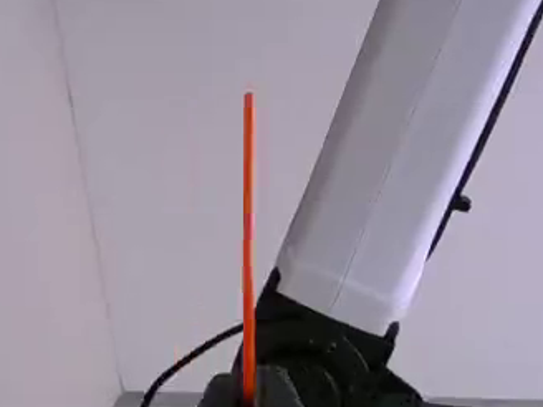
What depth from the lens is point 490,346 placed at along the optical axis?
2.759 feet

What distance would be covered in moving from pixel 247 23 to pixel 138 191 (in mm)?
260

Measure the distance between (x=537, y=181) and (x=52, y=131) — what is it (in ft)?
1.896

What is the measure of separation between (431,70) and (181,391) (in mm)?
793

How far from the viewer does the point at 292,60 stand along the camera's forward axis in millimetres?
764

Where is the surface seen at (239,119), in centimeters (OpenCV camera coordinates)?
(-4.0, -10.3, 79.7)

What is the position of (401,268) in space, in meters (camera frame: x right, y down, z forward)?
(0.050, 0.025, 0.257)

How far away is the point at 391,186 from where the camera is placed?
0.250 metres

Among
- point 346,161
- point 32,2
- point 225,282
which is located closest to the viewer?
point 346,161

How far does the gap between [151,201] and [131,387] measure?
0.291m

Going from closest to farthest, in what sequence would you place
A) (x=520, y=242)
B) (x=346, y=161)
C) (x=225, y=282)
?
(x=346, y=161) < (x=520, y=242) < (x=225, y=282)

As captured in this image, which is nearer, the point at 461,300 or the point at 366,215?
the point at 366,215

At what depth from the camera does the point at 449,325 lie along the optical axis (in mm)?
841

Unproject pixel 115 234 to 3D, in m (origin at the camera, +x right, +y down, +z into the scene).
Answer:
(-0.211, 0.041, 0.871)

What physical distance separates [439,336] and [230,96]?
1.325 feet

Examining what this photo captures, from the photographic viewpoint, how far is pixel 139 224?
0.861m

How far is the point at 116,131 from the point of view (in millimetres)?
824

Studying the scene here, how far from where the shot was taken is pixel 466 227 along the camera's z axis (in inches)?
31.26

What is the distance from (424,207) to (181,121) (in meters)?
0.594

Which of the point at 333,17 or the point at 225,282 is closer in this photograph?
the point at 333,17

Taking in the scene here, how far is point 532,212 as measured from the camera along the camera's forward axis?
0.778m

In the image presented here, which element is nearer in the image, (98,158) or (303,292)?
(303,292)

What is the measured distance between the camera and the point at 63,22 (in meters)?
0.788
